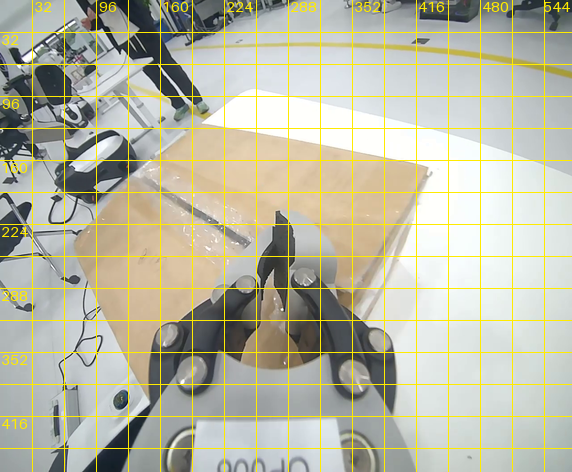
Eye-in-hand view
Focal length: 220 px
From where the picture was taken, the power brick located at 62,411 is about 35.1 inches away.
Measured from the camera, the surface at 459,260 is 10.1 inches away.
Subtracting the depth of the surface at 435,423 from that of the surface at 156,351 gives -4.9 inches.
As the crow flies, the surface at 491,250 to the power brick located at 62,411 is 64.8 inches.
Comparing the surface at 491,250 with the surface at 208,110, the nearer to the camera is the surface at 491,250.
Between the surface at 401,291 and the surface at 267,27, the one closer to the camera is the surface at 401,291.
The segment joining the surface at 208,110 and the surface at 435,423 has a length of 102.5 inches.
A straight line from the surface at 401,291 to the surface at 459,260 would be 3.3 inches long.
